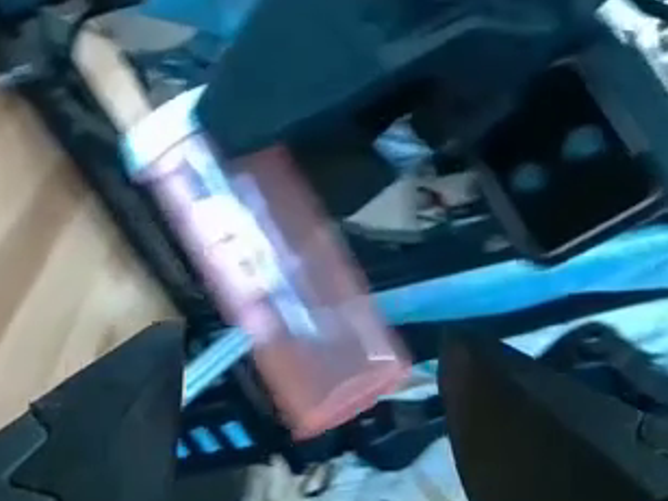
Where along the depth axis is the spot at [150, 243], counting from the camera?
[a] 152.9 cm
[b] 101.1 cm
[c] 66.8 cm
c
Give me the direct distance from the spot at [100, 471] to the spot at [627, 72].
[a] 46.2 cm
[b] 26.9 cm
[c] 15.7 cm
c
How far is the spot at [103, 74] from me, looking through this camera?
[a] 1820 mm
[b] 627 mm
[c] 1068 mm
b
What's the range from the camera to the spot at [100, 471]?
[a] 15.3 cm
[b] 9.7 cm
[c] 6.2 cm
c
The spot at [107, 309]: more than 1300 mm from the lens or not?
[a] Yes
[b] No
b
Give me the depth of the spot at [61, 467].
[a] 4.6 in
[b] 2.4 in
b
